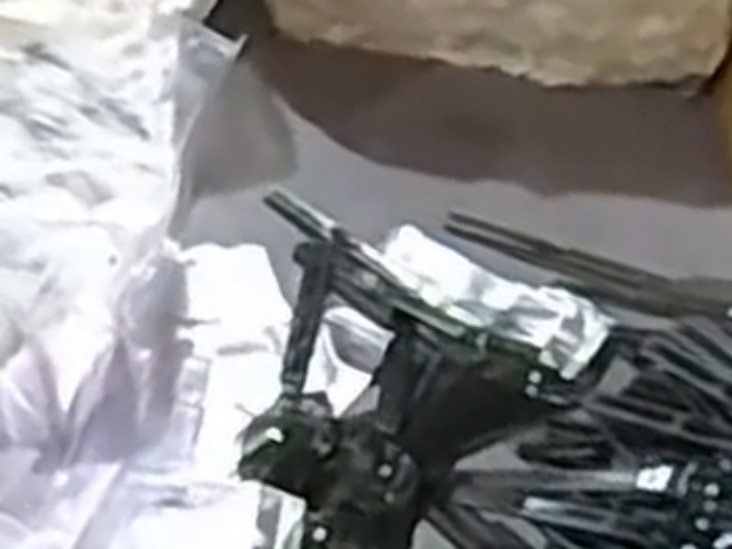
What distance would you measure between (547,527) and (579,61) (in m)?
0.336

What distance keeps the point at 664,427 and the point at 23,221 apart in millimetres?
278

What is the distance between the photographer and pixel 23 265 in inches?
25.35

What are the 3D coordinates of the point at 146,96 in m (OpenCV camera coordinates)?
(-0.095, -0.077, 0.705)

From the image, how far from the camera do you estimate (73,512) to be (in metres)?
0.619

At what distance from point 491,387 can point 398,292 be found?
0.079 meters

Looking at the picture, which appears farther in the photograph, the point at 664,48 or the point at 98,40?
the point at 664,48

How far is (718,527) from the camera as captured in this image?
635 mm

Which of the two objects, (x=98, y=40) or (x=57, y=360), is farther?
(x=98, y=40)

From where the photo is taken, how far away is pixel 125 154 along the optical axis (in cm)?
69.3

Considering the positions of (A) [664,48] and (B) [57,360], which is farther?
(A) [664,48]

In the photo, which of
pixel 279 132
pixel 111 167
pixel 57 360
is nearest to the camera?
pixel 57 360

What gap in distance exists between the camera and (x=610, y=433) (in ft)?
2.370

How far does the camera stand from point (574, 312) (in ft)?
2.626

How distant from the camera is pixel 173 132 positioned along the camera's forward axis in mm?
705

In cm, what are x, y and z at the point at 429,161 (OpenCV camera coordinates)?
(3.5, -6.3, 91.6)

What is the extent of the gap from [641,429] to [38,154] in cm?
28.3

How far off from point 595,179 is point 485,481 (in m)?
0.253

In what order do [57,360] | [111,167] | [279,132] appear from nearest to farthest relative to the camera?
[57,360]
[111,167]
[279,132]

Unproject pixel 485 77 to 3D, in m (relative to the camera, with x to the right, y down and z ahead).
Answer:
(0.068, -0.112, 0.941)

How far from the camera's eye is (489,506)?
2.349ft

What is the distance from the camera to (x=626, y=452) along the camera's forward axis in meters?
0.715

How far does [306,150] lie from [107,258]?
9.70 inches
